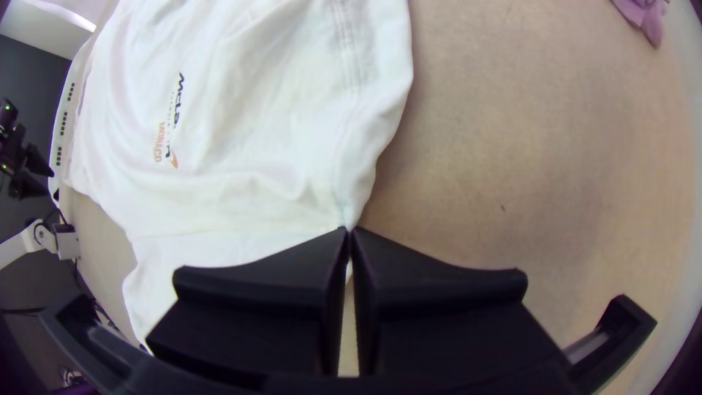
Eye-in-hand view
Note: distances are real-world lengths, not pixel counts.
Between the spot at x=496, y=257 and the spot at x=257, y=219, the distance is thirteen centimetres.
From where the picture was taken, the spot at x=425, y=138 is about twelve centimetres away.
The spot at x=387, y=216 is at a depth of thirteen centimetres.
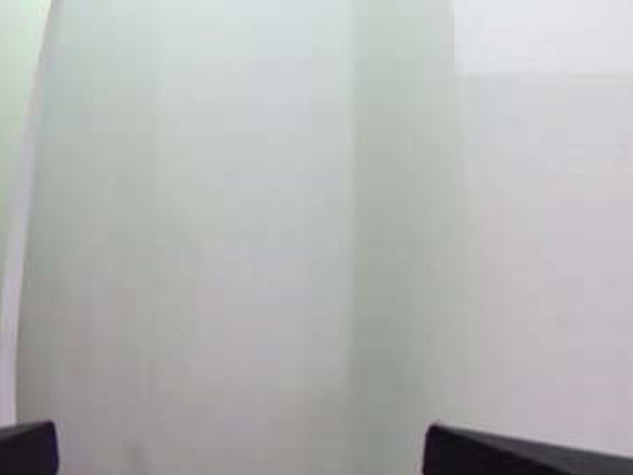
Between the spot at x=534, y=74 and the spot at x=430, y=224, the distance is twenty-three centimetres.
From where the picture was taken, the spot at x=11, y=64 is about ninety-three centimetres away.
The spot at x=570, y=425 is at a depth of sixty-one centimetres.
